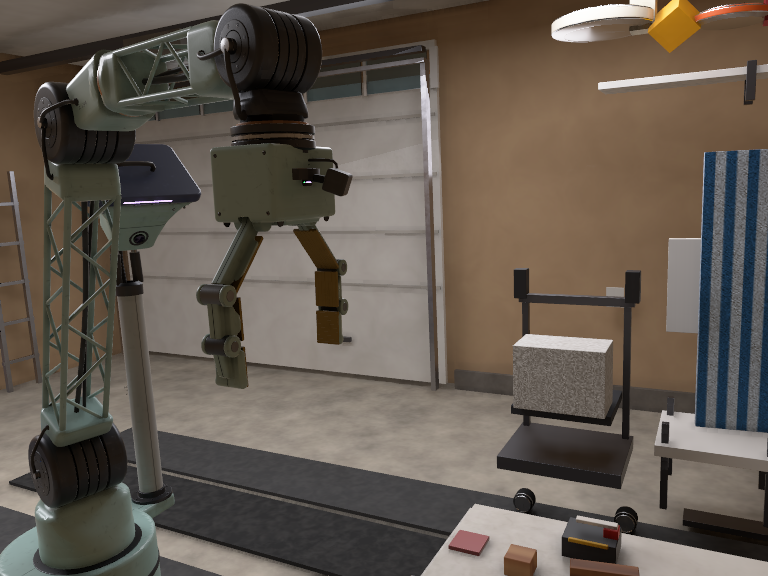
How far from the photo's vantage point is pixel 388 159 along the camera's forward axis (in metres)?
5.111

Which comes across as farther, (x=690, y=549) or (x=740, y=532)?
(x=740, y=532)

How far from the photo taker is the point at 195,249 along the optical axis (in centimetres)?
622.1

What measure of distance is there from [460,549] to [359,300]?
4.110 m

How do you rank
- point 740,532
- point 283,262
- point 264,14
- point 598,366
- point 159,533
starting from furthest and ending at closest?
point 283,262 → point 159,533 → point 740,532 → point 598,366 → point 264,14

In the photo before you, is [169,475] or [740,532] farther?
[169,475]

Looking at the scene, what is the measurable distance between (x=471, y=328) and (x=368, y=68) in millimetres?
2201

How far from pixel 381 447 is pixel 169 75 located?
3.576 metres

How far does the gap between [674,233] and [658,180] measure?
384 millimetres

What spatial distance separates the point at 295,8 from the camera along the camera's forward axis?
13.138 ft

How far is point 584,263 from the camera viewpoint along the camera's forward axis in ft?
15.468

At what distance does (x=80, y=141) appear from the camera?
940mm

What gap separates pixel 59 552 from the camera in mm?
1173

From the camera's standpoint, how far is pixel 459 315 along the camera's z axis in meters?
5.245

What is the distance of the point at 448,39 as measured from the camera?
490.9cm

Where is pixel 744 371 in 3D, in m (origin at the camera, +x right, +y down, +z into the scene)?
(1.611, 0.373, 2.837)

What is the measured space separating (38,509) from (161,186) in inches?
26.24

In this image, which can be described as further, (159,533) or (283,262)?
(283,262)

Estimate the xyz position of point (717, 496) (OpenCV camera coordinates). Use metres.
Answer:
(1.742, 1.089, 3.318)

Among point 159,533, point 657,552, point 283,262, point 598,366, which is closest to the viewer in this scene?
point 657,552

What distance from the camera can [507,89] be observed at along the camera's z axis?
4765 mm

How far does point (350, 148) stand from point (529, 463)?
10.768 ft

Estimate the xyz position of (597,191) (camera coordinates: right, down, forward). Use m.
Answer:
(1.543, -0.697, 4.590)
